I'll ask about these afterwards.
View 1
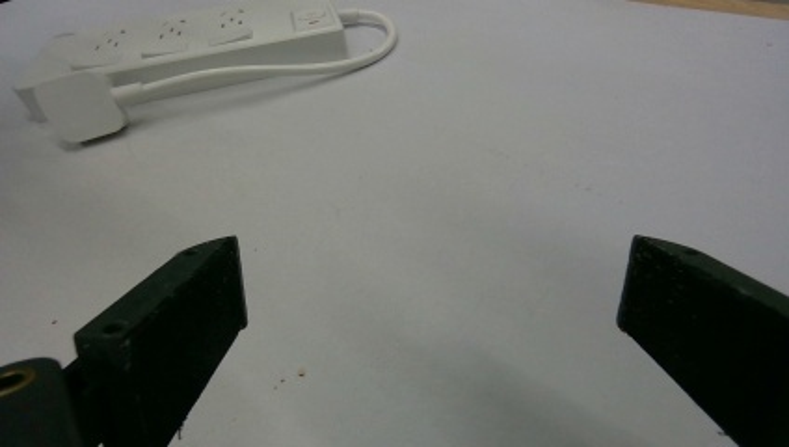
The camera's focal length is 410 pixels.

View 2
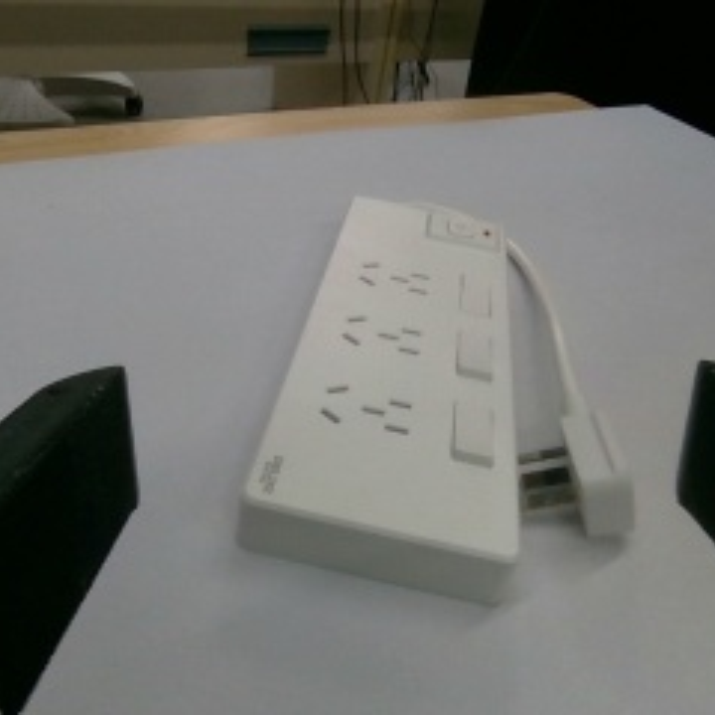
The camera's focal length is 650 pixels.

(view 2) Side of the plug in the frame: right.
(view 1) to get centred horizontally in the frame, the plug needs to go right.
